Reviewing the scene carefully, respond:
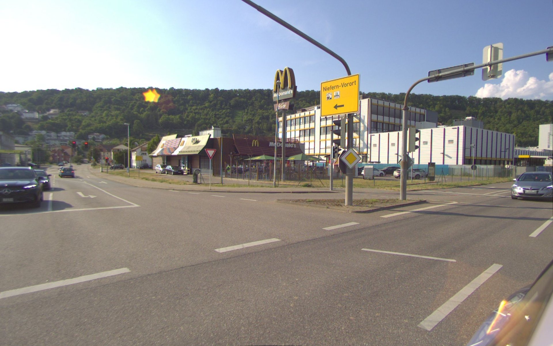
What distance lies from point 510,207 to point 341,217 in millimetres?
7926

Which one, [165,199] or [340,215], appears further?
[165,199]

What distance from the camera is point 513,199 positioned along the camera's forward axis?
14.7m

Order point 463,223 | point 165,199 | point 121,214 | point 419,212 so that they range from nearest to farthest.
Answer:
point 463,223
point 121,214
point 419,212
point 165,199

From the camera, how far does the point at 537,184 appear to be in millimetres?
14325

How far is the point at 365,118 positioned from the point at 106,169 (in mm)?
61436

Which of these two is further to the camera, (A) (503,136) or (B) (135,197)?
(A) (503,136)

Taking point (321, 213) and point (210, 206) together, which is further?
point (210, 206)

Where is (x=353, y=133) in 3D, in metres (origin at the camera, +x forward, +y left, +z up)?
(75.56, -21.39, 9.06)

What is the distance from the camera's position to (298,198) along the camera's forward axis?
50.0 feet

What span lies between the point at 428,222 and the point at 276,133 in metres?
15.4

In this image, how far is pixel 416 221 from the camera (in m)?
8.26

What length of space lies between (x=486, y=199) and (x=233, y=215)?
13134 mm

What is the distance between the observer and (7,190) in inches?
416

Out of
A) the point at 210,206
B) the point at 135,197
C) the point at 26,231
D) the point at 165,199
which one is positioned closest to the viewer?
the point at 26,231

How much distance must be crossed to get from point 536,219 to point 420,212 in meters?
3.10

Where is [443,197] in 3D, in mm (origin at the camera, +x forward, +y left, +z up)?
(15665, -9368, -1441)

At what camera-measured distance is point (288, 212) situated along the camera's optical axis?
9912mm

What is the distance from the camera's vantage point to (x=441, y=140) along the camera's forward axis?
5713 cm

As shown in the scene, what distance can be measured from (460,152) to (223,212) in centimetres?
5801

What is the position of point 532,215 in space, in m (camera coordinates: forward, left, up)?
(9.54, -8.65, -1.46)

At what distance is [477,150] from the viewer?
5662cm

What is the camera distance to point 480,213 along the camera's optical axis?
980cm
